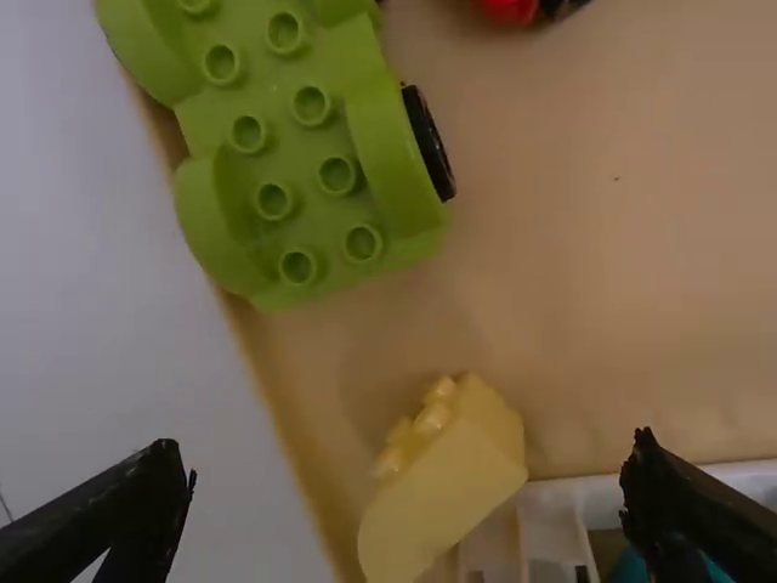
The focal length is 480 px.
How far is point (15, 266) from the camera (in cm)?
15.8
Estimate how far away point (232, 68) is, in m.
0.111
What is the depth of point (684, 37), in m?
0.107
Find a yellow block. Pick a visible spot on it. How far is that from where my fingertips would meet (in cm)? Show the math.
Where the fingertips would meet: pixel (401, 468), depth ~ 9.5 cm
Yellow block: pixel (455, 487), depth ~ 11.5 cm
Forward = object depth - fingertip depth = 11.5 - 9.5 = 2.0 cm
Right of the fingertips ~ 1.3 cm
Down from the fingertips ~ 1.2 cm
Total distance = sqrt(forward**2 + right**2 + down**2) = sqrt(2.0**2 + 1.3**2 + 1.2**2) = 2.7 cm
